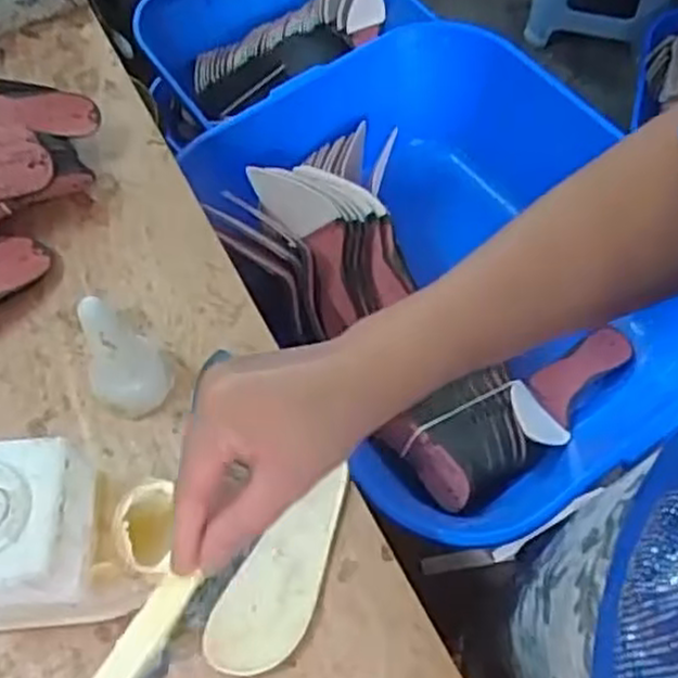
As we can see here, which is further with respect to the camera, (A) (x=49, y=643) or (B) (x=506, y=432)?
(B) (x=506, y=432)

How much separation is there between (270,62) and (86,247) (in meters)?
0.895

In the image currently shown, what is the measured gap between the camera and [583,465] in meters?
0.834

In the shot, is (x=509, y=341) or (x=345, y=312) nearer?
(x=509, y=341)

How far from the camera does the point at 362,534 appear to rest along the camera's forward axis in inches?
26.54

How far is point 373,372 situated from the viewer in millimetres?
393

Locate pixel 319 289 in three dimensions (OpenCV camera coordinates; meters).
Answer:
(-0.023, -0.061, 0.973)

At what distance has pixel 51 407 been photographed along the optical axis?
2.420 feet

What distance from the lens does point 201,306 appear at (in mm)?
778

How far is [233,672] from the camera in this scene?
0.622 m

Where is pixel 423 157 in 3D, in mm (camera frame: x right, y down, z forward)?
(122, -262, 1158)

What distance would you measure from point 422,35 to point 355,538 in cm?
67.4

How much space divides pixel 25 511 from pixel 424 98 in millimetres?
775

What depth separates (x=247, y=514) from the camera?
38.5cm

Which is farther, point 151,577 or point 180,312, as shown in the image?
point 180,312

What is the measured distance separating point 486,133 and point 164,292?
589mm

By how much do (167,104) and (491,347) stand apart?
1359 mm

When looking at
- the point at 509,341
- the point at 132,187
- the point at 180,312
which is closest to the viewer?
the point at 509,341

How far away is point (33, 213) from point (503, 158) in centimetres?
66.4

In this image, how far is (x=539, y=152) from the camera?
1.163 meters

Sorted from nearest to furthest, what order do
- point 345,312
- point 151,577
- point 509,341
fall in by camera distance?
point 509,341 → point 151,577 → point 345,312

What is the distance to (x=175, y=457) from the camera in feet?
2.327

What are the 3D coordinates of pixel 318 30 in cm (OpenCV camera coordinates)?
(-4.2, -64.1, 165.9)
